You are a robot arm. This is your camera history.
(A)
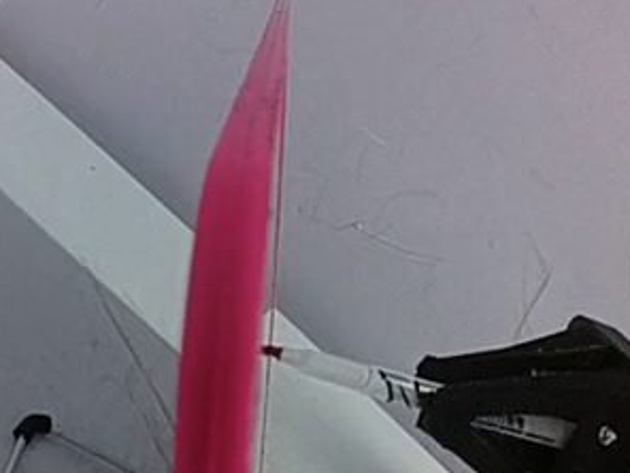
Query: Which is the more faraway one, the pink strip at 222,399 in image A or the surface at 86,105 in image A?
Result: the surface at 86,105 in image A
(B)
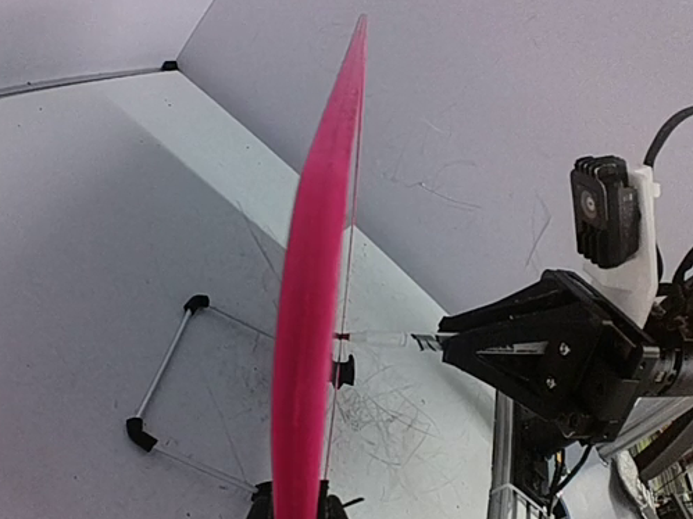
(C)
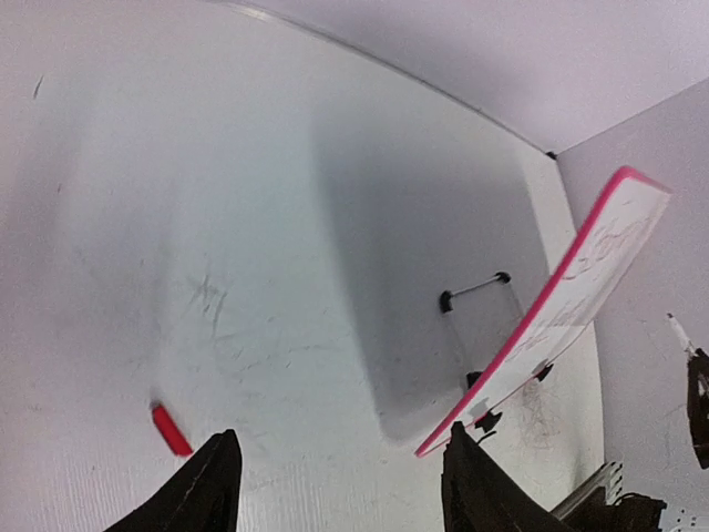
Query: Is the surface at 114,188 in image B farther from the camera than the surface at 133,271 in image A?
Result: no
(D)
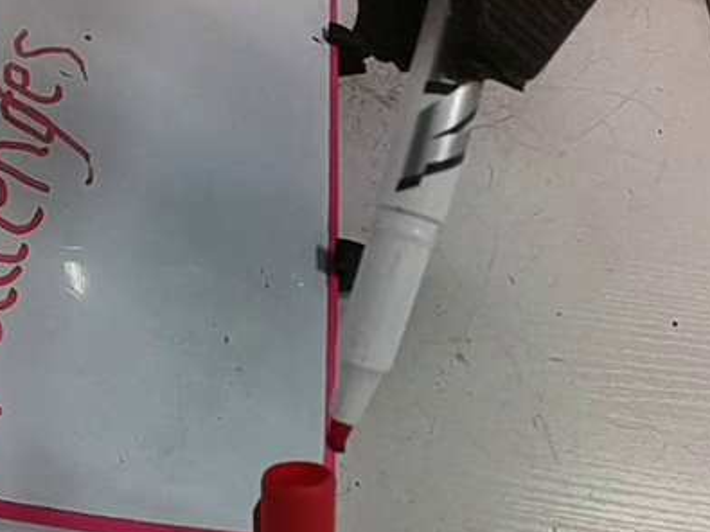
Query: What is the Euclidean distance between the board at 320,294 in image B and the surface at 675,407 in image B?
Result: 37.5 inches
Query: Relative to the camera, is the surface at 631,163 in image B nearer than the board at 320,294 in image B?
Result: no
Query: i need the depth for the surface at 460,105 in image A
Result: 26.3 inches
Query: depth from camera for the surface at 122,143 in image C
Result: 10.9 inches
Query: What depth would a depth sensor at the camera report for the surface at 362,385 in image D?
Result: 3.2 inches
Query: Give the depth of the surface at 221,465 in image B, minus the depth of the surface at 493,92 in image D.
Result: -1.8 inches
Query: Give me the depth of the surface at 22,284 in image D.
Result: 7.0 inches
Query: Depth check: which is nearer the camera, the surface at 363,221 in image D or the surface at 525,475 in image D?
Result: the surface at 525,475 in image D
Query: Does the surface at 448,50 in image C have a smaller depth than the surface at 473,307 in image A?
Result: yes
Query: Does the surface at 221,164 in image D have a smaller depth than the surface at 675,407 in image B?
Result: yes
